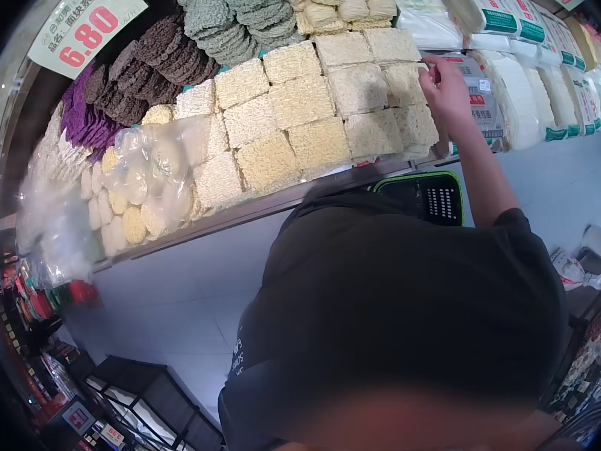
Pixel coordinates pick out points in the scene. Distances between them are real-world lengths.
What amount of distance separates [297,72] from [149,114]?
419mm

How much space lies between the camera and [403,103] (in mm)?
453

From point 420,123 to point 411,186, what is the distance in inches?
35.31

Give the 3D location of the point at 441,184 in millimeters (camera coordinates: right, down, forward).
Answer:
(750, -218, 1046)

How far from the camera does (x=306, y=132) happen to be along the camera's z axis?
1.566 feet

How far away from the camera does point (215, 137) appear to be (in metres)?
0.502

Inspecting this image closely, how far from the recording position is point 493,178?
0.264m

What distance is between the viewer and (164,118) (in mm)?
484

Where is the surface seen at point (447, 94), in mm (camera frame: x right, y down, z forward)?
(231, -208, 266)

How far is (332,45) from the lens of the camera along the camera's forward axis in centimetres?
42.4

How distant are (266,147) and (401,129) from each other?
32.3 centimetres

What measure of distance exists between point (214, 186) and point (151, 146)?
19.5 centimetres

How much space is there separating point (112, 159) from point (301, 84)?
2.055 ft

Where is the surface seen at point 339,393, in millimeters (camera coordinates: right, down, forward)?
(62, 280, 303)

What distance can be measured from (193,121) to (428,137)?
577 mm

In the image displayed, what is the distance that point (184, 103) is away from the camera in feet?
1.623

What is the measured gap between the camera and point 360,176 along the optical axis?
0.750m

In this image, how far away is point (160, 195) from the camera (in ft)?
1.652

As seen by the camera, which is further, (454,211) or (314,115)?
(454,211)
